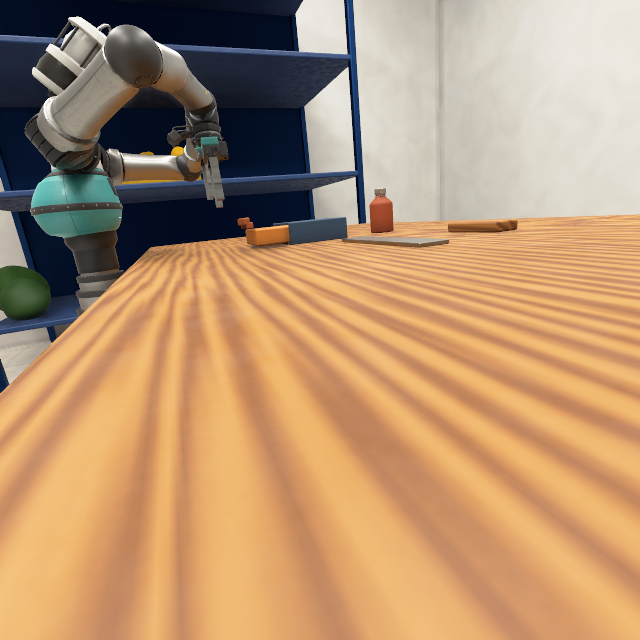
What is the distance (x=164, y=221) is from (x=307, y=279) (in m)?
3.39

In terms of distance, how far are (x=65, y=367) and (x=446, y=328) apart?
20.9cm

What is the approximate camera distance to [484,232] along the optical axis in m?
0.76

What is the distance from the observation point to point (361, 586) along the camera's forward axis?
69 mm

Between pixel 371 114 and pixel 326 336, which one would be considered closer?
pixel 326 336

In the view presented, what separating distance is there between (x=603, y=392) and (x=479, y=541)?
8.3 centimetres

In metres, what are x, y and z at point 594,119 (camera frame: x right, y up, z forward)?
(2.052, 1.499, 2.792)

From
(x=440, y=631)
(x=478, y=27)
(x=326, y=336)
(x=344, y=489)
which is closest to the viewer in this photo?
(x=440, y=631)

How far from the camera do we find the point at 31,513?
9.6 cm

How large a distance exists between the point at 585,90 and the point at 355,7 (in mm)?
2293

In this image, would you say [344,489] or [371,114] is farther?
[371,114]

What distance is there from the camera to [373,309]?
0.26 m

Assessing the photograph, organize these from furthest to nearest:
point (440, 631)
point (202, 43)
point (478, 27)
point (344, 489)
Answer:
point (478, 27)
point (202, 43)
point (344, 489)
point (440, 631)

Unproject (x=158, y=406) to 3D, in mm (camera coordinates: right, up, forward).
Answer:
(-64, -34, 147)

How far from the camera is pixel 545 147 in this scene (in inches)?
125.19

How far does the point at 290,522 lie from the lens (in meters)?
0.09

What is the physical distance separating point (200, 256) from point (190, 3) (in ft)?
11.03

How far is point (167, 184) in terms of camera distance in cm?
233.0

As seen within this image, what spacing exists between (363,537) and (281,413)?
0.06 m

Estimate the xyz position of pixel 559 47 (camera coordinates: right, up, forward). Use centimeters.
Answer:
(187.7, 213.6, 292.7)

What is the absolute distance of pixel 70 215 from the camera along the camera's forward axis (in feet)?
2.97

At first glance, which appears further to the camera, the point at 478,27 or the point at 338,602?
the point at 478,27

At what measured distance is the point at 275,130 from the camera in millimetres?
3561
